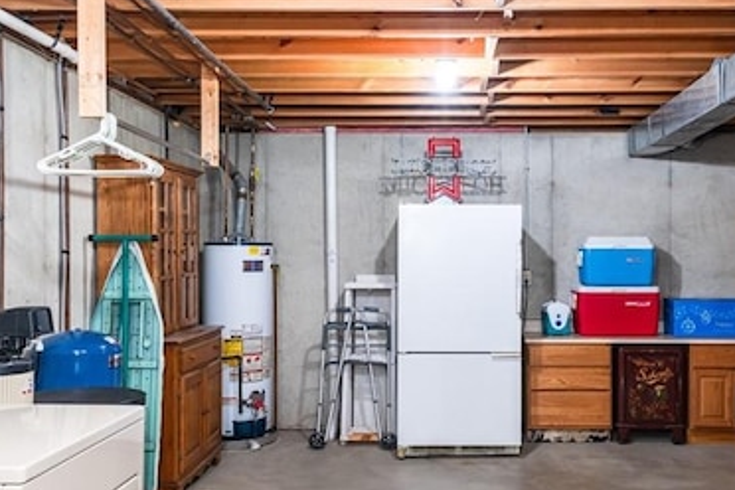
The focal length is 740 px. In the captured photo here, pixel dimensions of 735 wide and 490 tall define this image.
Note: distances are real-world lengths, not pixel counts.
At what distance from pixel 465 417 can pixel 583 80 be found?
2.42m

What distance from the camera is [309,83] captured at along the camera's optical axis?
16.0 ft

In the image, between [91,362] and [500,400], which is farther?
[500,400]

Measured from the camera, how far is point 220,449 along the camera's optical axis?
5266 millimetres

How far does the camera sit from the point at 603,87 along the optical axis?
4644mm

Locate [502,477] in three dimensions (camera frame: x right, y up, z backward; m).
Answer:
(0.88, -1.51, -4.67)

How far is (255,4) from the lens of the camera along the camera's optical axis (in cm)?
326

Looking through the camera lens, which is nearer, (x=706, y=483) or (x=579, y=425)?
(x=706, y=483)

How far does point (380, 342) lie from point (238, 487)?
1787 millimetres

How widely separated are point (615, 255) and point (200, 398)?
3228 mm

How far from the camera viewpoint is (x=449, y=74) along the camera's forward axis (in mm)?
4415

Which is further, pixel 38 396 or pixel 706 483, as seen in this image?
pixel 706 483

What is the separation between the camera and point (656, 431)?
5.59 metres

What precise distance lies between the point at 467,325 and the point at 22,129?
297 cm

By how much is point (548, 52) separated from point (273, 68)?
1.60 m

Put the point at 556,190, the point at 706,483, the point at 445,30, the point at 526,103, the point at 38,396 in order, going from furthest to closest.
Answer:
the point at 556,190 > the point at 526,103 > the point at 706,483 > the point at 445,30 > the point at 38,396

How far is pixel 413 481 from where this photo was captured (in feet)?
15.3

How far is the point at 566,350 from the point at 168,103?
342 cm

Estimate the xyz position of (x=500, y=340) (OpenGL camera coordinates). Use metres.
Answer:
(0.95, -0.68, -5.14)

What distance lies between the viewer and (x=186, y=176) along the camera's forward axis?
5.07 meters

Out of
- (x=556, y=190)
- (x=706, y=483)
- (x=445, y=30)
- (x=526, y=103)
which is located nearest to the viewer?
(x=445, y=30)

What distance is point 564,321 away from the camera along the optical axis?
18.6 feet

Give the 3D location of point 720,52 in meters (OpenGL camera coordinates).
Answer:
(1.91, 1.04, -3.89)
